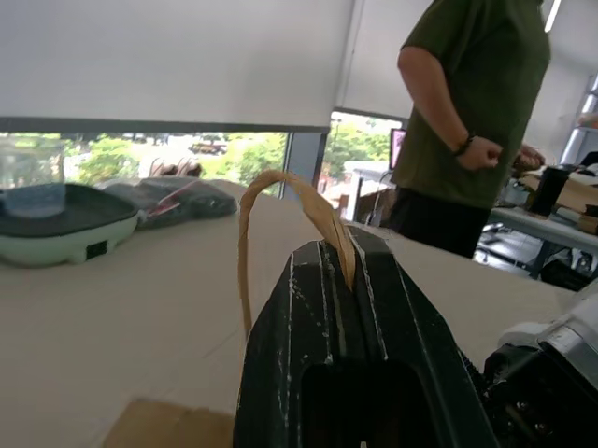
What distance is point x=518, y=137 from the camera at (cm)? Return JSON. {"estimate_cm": 100.1}
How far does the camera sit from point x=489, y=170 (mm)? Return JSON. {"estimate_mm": 1003}
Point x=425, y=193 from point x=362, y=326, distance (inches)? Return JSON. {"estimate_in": 40.7}
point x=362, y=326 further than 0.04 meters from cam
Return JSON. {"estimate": true}
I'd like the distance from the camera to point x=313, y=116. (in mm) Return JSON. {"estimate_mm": 1448}
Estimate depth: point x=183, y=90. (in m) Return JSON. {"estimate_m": 0.927}
